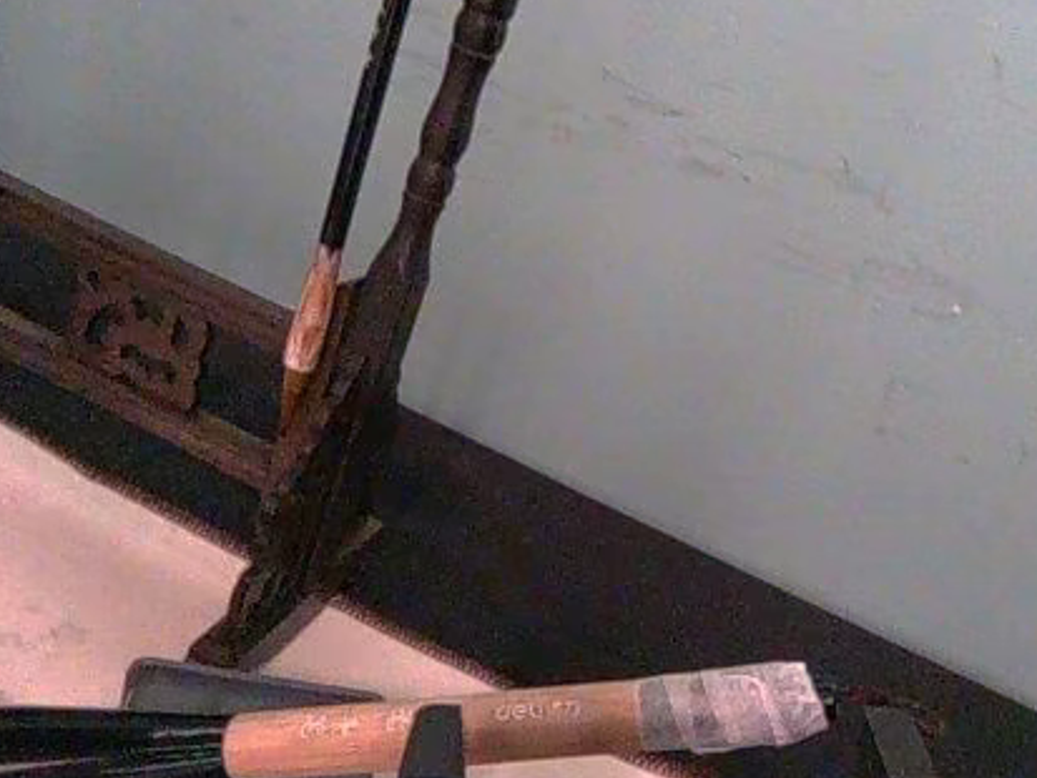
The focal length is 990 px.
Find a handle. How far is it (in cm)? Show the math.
Pixel: (736, 706)
Edge pixels: (224, 756), (816, 700)
Size in the image = sqrt((816 - 224)^2 + (756 - 700)^2) = 595 px
Real size ≈ 11.4 cm
Distance = focal length * real size / size in the image = 990 * 11.4 / 595 = 19.0 cm
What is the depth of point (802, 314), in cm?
43.3
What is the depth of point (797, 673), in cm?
18.1
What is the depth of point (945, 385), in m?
0.426
